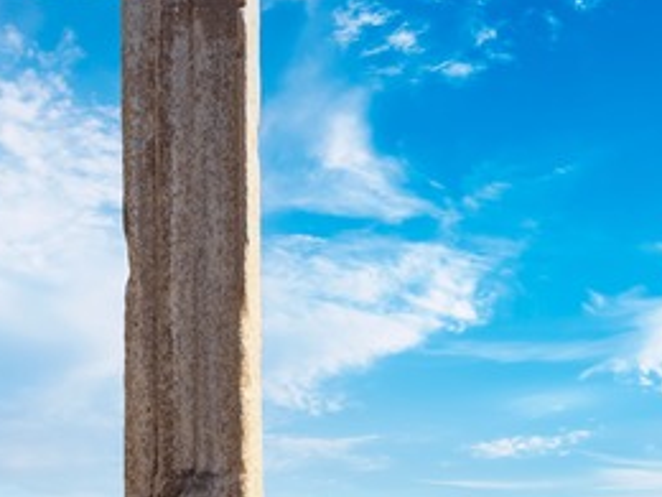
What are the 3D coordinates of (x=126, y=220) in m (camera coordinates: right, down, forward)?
(-1.27, -0.17, 10.03)

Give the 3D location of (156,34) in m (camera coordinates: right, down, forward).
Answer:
(-1.08, -1.33, 10.12)

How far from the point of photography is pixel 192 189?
9890 mm

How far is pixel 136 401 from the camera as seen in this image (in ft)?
32.1

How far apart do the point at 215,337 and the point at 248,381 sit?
0.33 meters

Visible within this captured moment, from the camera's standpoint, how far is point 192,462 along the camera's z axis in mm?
9585

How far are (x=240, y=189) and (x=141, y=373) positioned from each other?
1270 mm

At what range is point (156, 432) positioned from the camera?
382 inches

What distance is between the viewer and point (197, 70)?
10.0 metres

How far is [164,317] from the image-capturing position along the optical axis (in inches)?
386

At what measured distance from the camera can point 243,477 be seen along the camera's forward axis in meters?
9.51

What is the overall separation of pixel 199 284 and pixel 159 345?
446 millimetres

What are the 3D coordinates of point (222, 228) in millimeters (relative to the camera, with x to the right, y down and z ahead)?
(-656, -120, 9815)

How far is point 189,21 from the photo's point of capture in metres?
10.1

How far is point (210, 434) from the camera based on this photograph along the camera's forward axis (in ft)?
31.4
